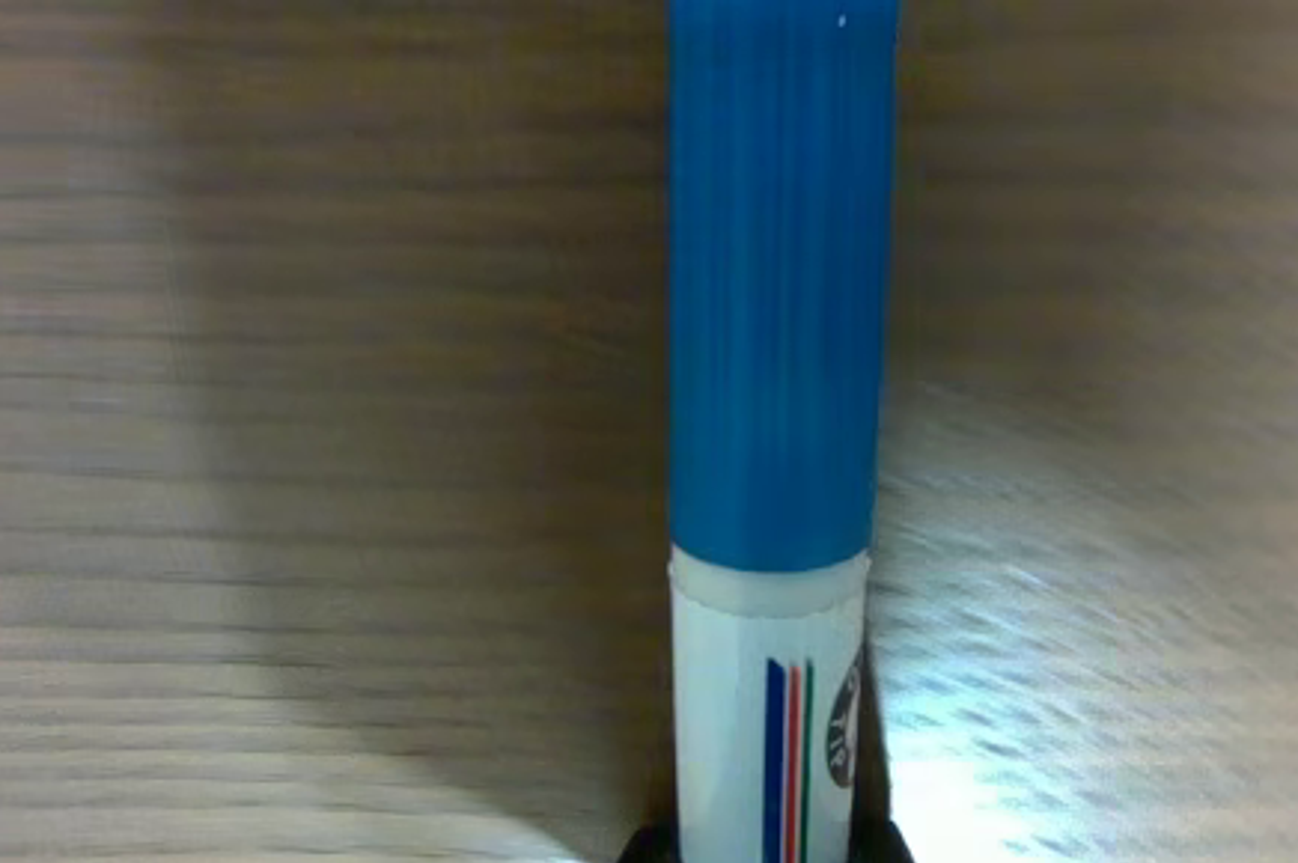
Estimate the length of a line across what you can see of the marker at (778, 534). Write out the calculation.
True size ≈ 1.4 cm
Edges: (674, 534), (867, 534)
Apparent size = 867 - 674 = 193 px
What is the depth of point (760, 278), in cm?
6.4
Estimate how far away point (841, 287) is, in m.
0.07
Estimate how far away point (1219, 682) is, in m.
0.09
